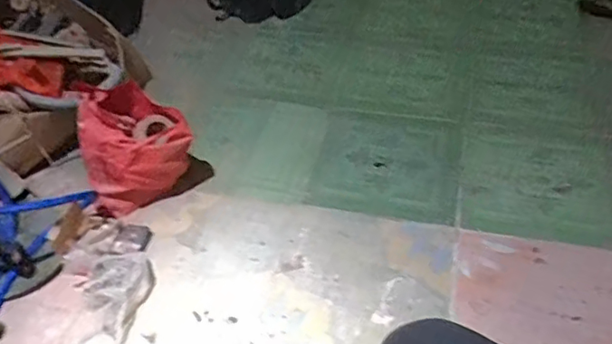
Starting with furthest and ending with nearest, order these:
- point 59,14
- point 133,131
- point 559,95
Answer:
1. point 59,14
2. point 559,95
3. point 133,131

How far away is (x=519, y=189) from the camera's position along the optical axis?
4.491 feet

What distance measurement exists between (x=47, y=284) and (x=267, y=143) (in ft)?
2.108

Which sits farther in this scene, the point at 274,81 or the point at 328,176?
the point at 274,81

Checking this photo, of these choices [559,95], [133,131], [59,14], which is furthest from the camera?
[59,14]

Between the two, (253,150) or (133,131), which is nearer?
(133,131)

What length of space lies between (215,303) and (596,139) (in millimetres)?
1162

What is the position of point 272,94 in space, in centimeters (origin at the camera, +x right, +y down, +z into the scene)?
(-11.2, -25.6, 183.9)

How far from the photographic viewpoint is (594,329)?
43.90 inches

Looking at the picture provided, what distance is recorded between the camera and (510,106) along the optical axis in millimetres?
1530

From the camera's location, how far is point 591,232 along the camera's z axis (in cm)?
132.3

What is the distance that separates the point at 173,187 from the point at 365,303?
56.2 cm

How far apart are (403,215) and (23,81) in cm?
102.7

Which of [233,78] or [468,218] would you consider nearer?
[468,218]

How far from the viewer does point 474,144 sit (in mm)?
1485

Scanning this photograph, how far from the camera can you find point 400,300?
1.194m

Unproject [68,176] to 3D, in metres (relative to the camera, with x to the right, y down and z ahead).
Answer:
(-0.648, 0.011, 1.515)

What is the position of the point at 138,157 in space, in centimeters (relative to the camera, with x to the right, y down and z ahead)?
(-39.3, -3.3, 130.8)

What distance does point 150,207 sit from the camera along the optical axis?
55.23 inches

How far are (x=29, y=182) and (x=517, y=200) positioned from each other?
1.277 m

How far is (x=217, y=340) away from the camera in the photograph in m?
1.169

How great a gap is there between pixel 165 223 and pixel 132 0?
3.067ft

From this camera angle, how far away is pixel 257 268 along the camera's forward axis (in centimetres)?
127.9
